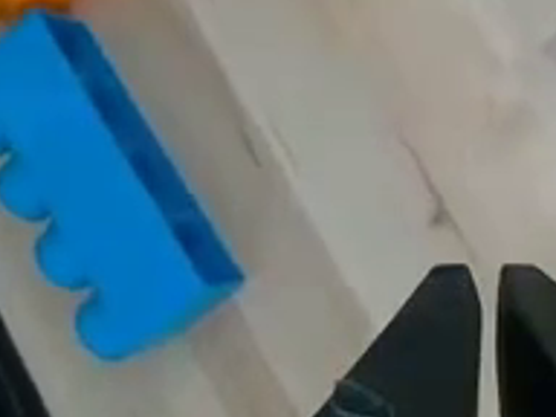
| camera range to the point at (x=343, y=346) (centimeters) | 34.7 |
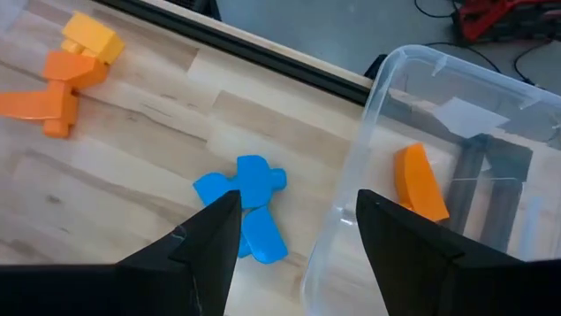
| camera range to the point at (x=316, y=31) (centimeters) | 134.8 |
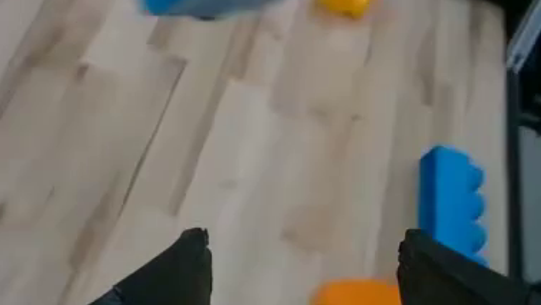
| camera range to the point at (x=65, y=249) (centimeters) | 34.5 |
